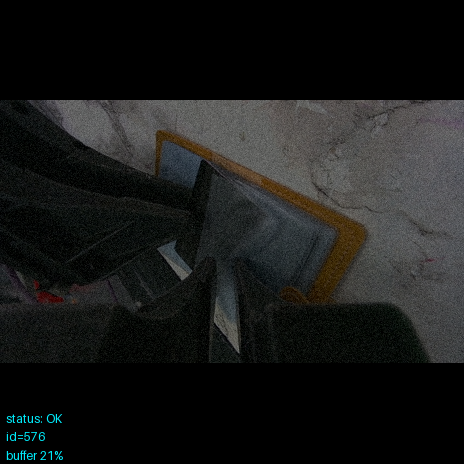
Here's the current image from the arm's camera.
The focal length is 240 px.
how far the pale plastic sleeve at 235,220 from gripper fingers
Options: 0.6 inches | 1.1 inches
1.1 inches
